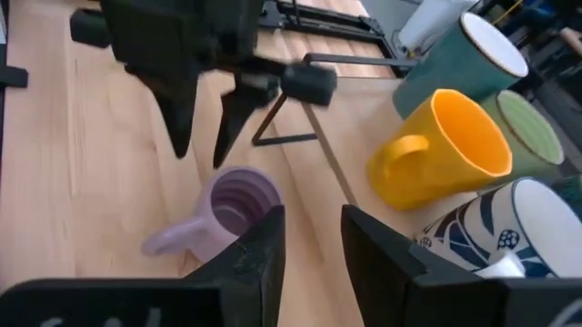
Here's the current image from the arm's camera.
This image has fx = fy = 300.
Question: Could you work out how far sideways the hand must move to line up with the teal mug at x=474, y=64 (mm)? Return JSON. Positive means right.
Answer: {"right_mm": 176}

Question: Tell me whether the patterned mug at x=518, y=219 is left or right of the end effector. Return JSON.
Answer: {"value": "right"}

Question: How far should you strafe to line up with the handle at x=409, y=144 (mm)? Return JSON. Positive means right.
Answer: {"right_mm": 85}

Question: At what distance from the camera does the patterned mug at x=518, y=219 appear (mm)? Return JSON.
Answer: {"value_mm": 196}

Question: The teal mug at x=474, y=64: does the gripper go up or down in its camera picture to point straight at it? Return JSON.
Answer: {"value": "up"}

